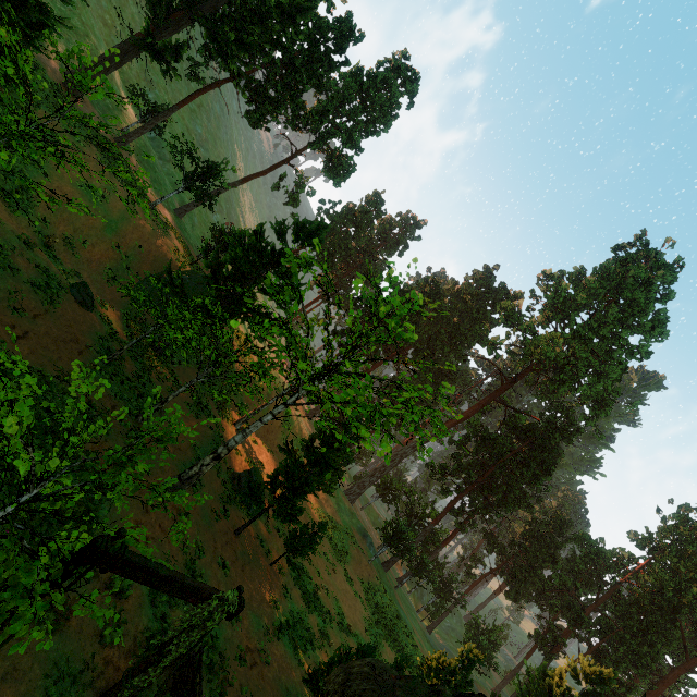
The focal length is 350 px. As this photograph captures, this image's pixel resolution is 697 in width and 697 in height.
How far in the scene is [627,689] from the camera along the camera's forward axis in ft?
118

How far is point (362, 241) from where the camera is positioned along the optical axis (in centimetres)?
4659

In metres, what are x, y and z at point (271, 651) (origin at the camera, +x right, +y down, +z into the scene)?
(-3.16, 12.48, 14.34)

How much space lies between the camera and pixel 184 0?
1027 inches

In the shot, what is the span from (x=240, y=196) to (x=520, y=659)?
11166cm

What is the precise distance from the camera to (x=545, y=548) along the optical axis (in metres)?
46.0

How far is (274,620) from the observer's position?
52.4 feet

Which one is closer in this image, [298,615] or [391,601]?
[298,615]

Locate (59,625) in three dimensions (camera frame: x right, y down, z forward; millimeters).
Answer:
(-6326, 6064, 7625)

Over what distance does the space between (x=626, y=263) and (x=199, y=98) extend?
2736 inches

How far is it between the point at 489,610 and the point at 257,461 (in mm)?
79647

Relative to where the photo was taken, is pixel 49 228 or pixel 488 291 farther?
pixel 488 291

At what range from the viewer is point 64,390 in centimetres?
1295

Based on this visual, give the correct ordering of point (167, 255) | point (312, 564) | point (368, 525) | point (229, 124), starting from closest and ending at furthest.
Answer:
point (312, 564) → point (167, 255) → point (368, 525) → point (229, 124)

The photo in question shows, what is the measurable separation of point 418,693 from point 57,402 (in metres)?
14.3

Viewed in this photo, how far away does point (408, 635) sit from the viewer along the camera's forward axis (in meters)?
30.8

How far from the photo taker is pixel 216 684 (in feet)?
36.3

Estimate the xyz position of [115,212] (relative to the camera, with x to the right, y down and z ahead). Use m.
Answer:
(-15.19, -8.86, 22.77)

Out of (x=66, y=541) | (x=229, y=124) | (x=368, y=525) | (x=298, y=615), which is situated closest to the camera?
(x=66, y=541)

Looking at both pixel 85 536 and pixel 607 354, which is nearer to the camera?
pixel 85 536

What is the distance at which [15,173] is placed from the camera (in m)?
17.5

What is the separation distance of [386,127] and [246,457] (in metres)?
35.3

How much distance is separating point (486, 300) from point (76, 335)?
165ft
